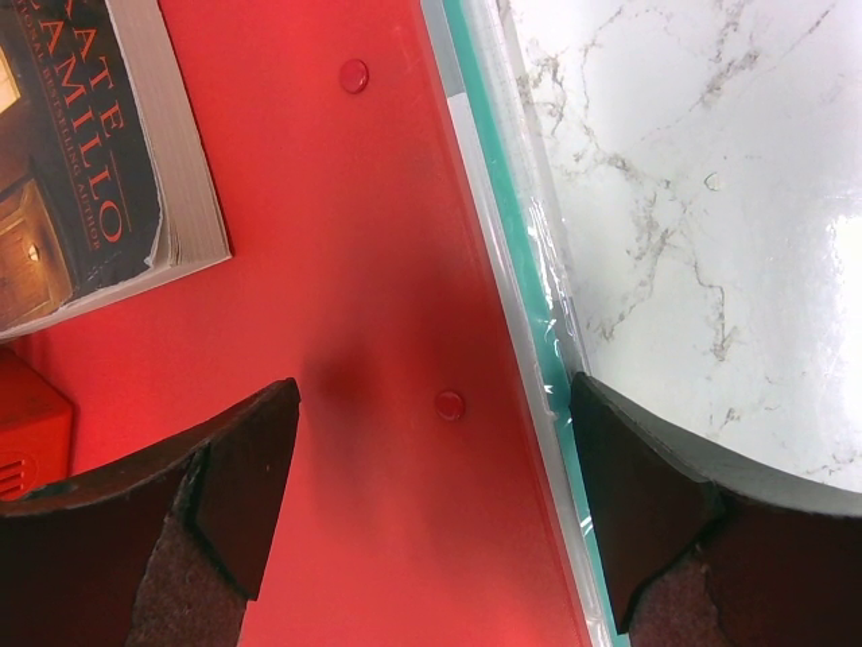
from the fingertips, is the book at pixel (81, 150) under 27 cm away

Yes.

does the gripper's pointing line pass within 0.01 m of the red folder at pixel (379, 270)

No.

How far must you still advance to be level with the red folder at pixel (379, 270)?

2.6 cm.

